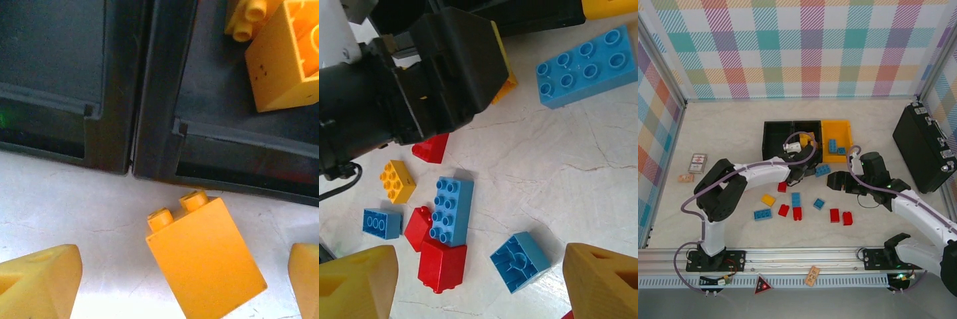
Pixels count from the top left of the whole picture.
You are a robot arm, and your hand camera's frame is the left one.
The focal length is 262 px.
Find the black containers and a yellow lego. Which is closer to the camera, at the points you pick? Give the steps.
Black containers: at (153, 99), depth ≈ 7.3 cm
Yellow lego: at (206, 262), depth ≈ 9.4 cm
Depths: 7.3 < 9.4
Closer to the camera: black containers
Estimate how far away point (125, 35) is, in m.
0.062
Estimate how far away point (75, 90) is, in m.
0.124
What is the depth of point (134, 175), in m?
0.094
